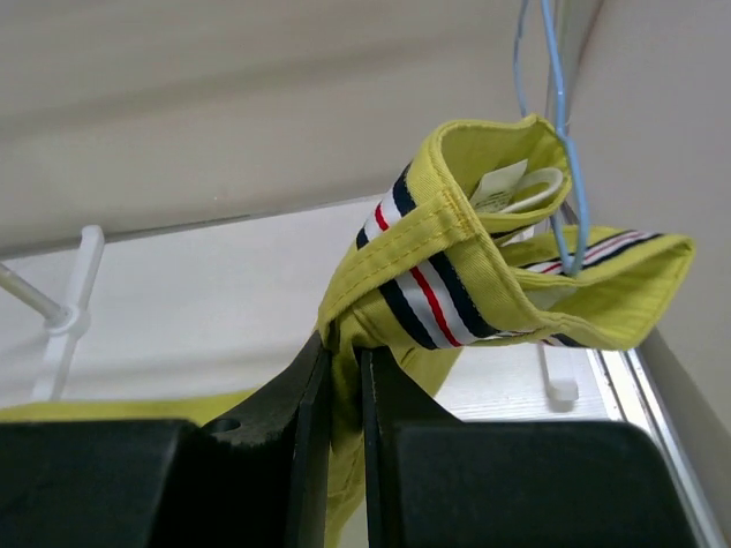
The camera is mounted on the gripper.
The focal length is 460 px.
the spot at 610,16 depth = 21.4in.
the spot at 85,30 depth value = 21.5in.
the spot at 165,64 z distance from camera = 22.9in.
